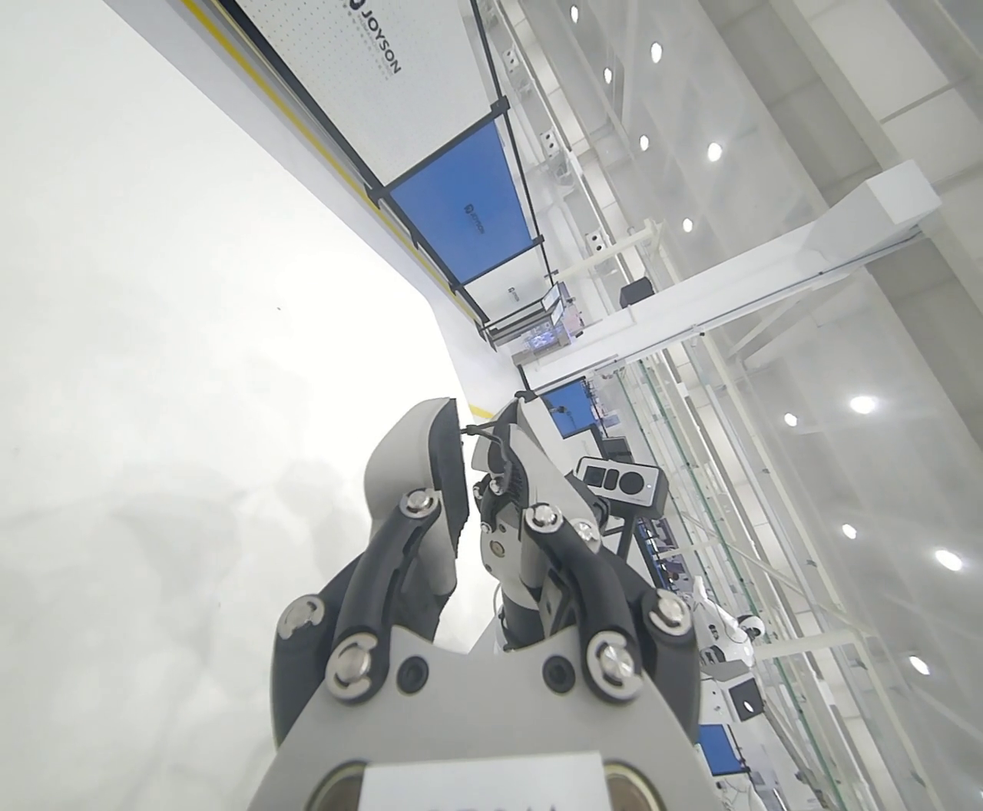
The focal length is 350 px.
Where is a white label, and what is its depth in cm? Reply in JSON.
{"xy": [544, 781], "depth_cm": 5.1}
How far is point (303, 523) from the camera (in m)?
0.247
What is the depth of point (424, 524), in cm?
9.4
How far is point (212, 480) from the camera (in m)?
0.201
